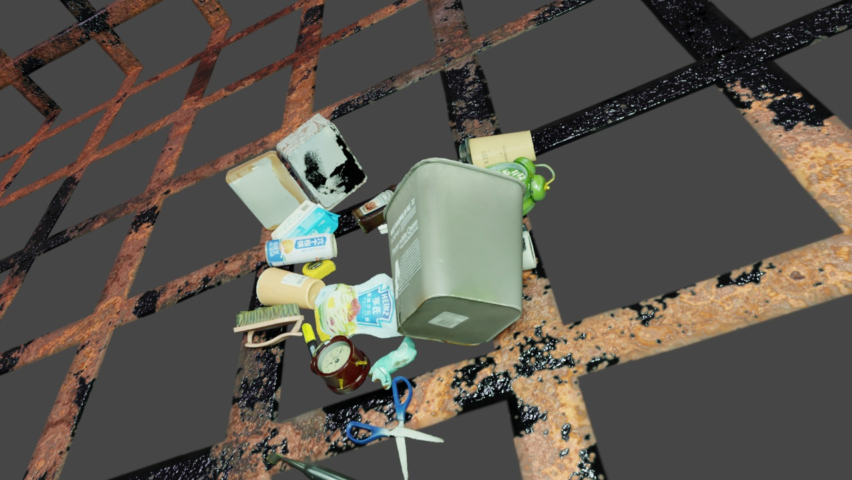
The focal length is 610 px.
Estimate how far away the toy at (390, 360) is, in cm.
97.9
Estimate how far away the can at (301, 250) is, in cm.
122.4
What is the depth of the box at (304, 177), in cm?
136.8
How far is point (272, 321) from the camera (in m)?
1.117
